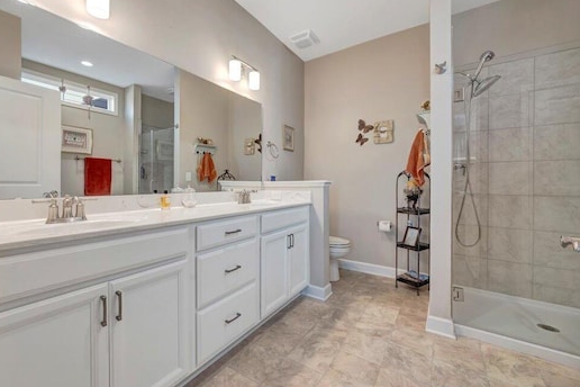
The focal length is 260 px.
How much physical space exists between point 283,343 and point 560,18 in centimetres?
322

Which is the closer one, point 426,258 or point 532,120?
point 532,120

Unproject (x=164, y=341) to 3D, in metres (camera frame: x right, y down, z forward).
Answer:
(-0.55, 0.65, 1.13)

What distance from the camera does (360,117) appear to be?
10.1ft

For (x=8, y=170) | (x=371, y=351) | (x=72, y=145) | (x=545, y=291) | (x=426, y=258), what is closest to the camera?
(x=8, y=170)

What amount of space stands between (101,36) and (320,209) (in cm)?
194

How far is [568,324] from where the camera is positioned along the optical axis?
6.36ft

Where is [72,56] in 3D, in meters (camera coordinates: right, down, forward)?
(-1.16, -0.73, 1.31)

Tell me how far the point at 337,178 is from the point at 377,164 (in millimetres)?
485

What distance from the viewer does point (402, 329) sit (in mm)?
1932

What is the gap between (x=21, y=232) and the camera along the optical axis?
2.94 ft

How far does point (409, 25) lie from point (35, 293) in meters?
3.46

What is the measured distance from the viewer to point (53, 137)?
1224 mm

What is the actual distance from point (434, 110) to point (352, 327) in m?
1.63

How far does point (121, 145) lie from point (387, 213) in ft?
8.45

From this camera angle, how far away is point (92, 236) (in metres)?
0.89

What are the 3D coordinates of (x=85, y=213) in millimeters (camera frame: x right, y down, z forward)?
(-1086, 103, 1327)

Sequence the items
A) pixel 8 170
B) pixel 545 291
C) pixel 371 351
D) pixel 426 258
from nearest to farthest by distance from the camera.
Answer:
pixel 8 170 → pixel 371 351 → pixel 545 291 → pixel 426 258

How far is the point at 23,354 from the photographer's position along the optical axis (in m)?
0.74

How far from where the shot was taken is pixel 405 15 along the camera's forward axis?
8.44ft

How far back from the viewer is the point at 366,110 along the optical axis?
3031 mm

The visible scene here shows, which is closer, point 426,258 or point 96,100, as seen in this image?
point 96,100

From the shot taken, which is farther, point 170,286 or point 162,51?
point 162,51
